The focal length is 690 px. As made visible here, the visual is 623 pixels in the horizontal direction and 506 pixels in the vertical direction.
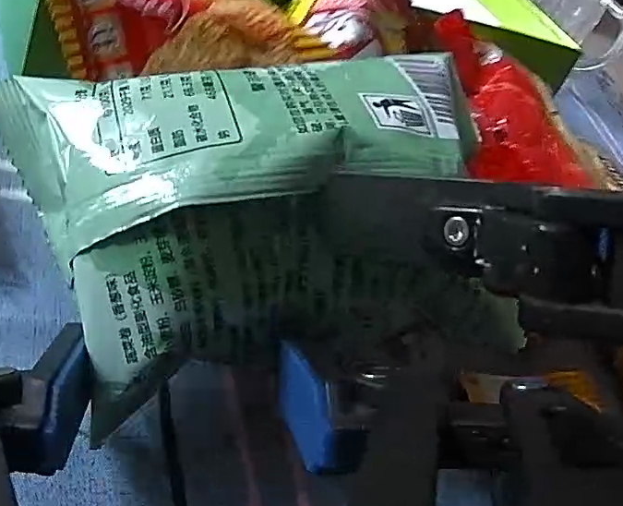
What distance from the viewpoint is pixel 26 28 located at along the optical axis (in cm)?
20.3

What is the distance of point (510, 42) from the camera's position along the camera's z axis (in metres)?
0.30

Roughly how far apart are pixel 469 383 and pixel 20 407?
0.520 ft

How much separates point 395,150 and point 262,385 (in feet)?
0.25

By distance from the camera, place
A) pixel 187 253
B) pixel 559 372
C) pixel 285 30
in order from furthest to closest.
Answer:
pixel 559 372 > pixel 285 30 > pixel 187 253

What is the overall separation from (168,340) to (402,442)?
2.35 inches

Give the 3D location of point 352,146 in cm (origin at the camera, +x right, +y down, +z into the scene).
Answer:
(0.9, -2.3, 14.8)

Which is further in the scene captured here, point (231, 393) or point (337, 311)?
point (231, 393)

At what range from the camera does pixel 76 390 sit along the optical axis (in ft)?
0.38

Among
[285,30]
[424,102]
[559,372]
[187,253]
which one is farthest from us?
[559,372]

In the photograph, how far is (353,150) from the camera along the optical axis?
148 mm

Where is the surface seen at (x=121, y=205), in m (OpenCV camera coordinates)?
(-0.036, -0.009, 0.127)

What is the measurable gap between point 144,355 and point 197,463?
50 millimetres

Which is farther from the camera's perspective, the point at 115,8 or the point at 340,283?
the point at 115,8

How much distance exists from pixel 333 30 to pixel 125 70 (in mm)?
63

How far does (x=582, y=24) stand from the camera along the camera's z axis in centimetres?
44.1

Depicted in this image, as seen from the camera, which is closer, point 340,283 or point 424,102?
point 340,283

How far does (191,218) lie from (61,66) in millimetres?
112

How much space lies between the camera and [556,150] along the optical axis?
22.7 cm

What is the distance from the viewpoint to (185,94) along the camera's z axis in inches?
5.46

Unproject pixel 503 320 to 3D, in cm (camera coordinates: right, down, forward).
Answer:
(4.9, 1.8, 17.1)

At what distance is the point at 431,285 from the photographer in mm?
155

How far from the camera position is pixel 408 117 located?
161 mm
